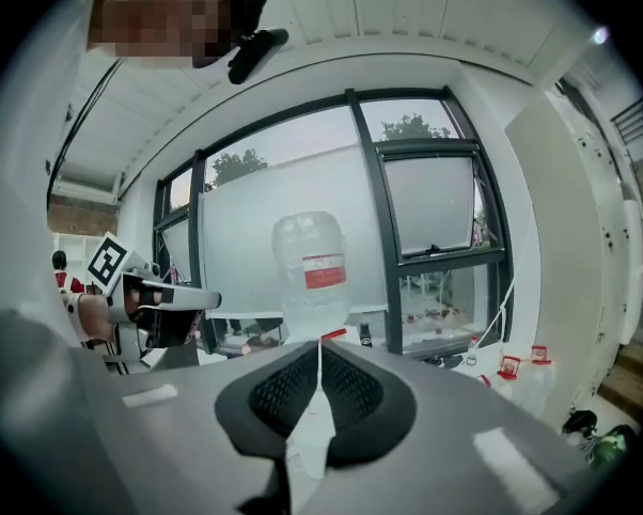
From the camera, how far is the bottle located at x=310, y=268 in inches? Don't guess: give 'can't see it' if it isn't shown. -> Around 19.3 inches
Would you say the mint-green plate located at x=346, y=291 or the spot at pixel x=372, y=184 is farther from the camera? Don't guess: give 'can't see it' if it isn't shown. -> can't see it
